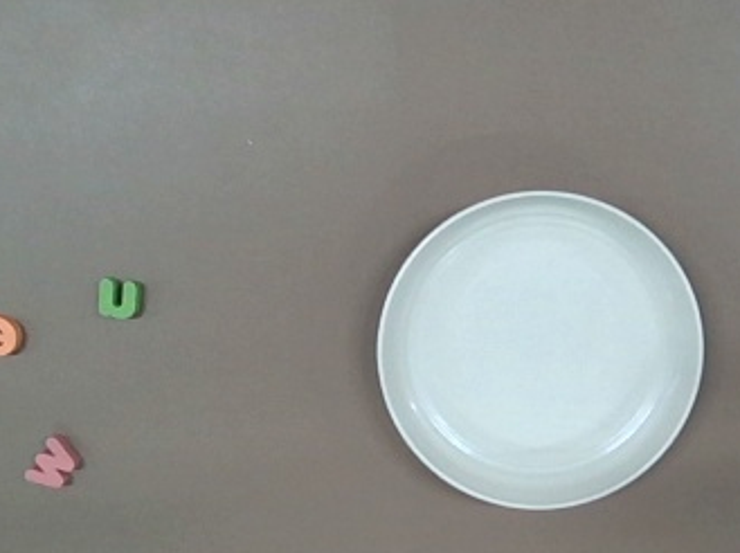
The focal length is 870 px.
<question>The spot at pixel (545, 545) — depth, in centimeters? Roughly is fine. Don't use digits.</question>
<answer>Fifty-six centimetres</answer>
<question>The spot at pixel (480, 410) — depth, in centimeters? Roughly is fine. Don't use digits.</question>
<answer>Fifty-five centimetres</answer>
<question>The spot at pixel (617, 109) — depth, in centimeters? Roughly is fine. Don't use digits.</question>
<answer>Fifty-two centimetres</answer>
<question>The spot at pixel (678, 5) — depth, in centimeters? Roughly is fine. Don't use digits.</question>
<answer>Fifty-one centimetres</answer>
